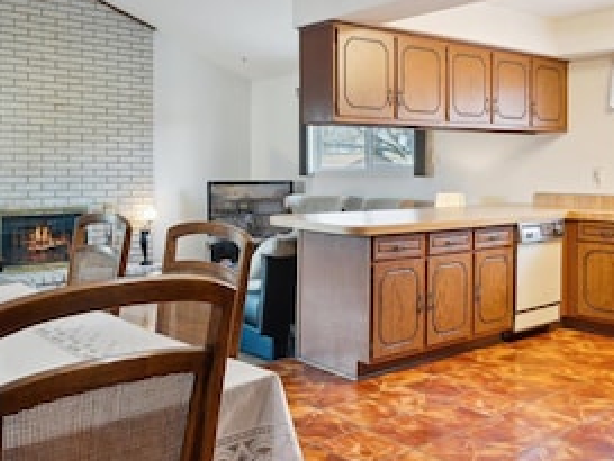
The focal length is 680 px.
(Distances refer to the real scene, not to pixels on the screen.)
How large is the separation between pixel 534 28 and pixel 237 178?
4.55m

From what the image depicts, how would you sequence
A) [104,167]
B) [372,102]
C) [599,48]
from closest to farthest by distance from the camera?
[372,102], [599,48], [104,167]

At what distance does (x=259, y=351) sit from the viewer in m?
4.41

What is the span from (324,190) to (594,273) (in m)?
3.41

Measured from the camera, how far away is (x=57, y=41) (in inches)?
276

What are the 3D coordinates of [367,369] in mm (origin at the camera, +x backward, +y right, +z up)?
(-3906, 327, -762)

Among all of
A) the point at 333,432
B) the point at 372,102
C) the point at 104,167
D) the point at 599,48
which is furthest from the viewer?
the point at 104,167

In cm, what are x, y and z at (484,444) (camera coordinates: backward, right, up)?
(-303, 74, -89)

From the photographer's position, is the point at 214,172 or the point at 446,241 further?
the point at 214,172

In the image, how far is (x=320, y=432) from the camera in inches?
122

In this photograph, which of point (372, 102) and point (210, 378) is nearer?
point (210, 378)

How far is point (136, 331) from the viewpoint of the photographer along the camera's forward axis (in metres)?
1.87

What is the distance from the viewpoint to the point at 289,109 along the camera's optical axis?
8182 mm

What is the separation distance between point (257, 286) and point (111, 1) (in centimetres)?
450

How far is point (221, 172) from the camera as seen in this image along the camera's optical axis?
8.44 meters

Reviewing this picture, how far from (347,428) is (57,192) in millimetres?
4992

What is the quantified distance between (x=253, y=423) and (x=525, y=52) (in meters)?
4.24

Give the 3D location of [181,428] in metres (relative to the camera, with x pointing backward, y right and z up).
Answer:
(-1.03, -0.19, -0.29)

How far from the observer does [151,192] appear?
788cm

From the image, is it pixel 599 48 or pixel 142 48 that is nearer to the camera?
pixel 599 48

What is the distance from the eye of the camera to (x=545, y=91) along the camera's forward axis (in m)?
5.25

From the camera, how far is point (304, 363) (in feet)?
13.8

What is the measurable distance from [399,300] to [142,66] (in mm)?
5024
